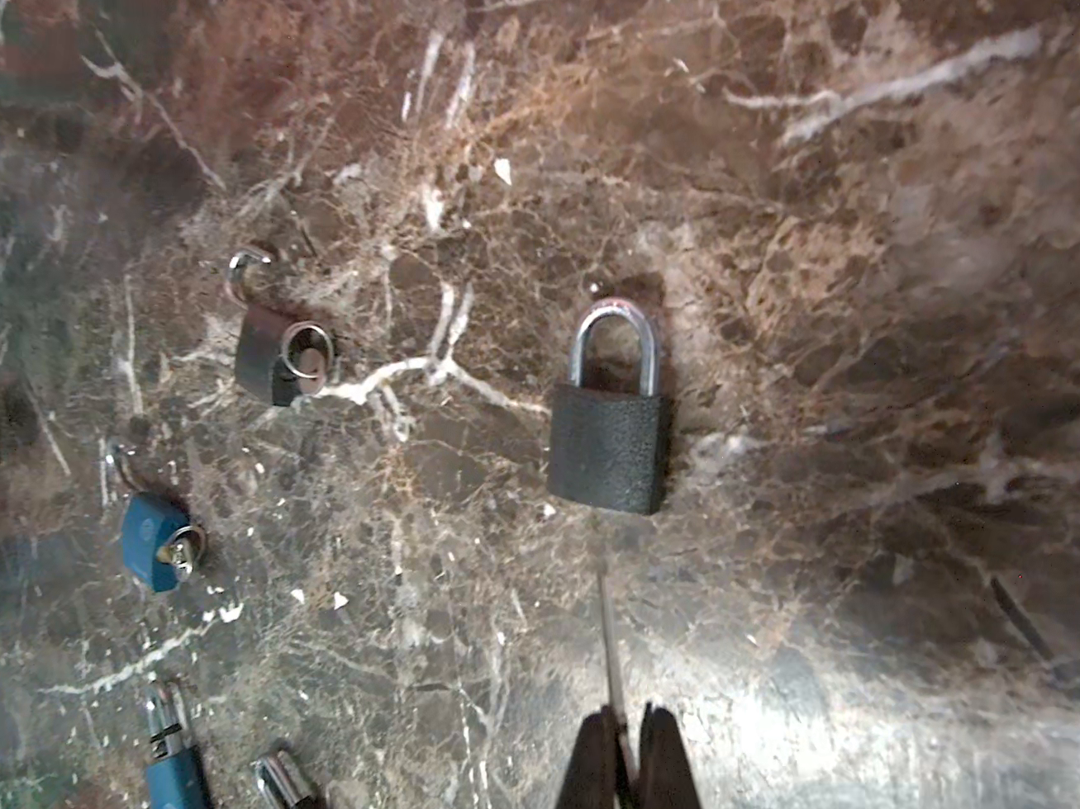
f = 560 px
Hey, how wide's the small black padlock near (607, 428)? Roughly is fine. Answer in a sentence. To fit around the small black padlock near (607, 428), the fingers should spread 3 cm.
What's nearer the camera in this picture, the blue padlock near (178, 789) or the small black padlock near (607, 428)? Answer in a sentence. Of the blue padlock near (178, 789) and the small black padlock near (607, 428), the one in front from the camera's view is the small black padlock.
